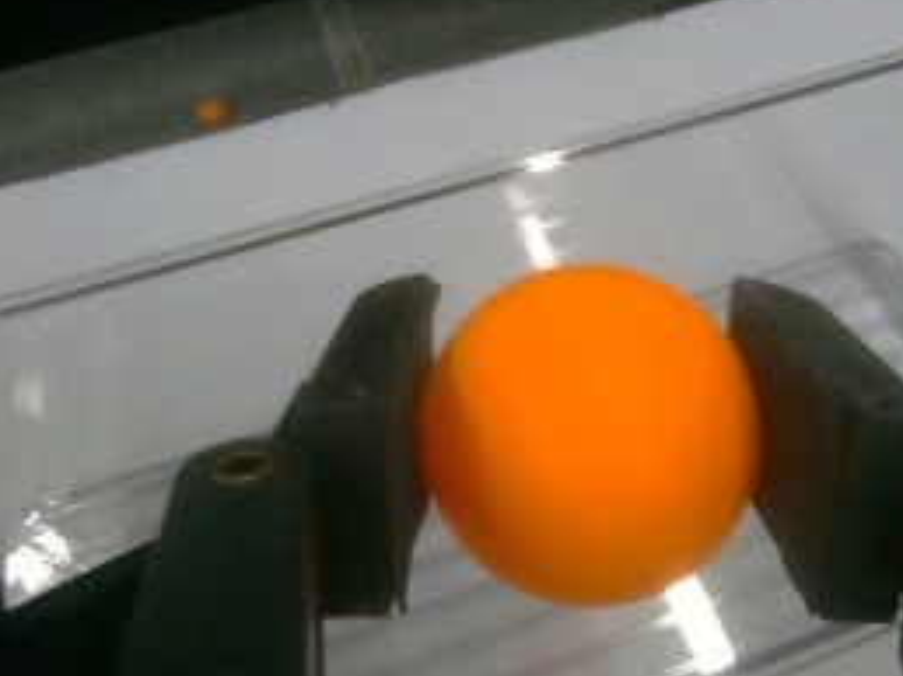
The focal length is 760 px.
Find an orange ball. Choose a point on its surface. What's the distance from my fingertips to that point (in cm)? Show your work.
Where the fingertips would meet: pixel (569, 327), depth ≈ 11.2 cm
Orange ball: pixel (523, 450), depth ≈ 7.5 cm
Forward = object depth − fingertip depth = 7.5 − 11.2 = -3.7 cm
Right of the fingertips ≈ -0.7 cm
Down from the fingertips ≈ 1.0 cm
Straight-line distance = √(forward² + right² + down²) = √((-3.7)² + (-0.7)² + 1.0²) = 3.9 cm
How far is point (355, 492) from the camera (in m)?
0.071
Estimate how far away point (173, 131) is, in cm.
115.1
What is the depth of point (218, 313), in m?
0.216
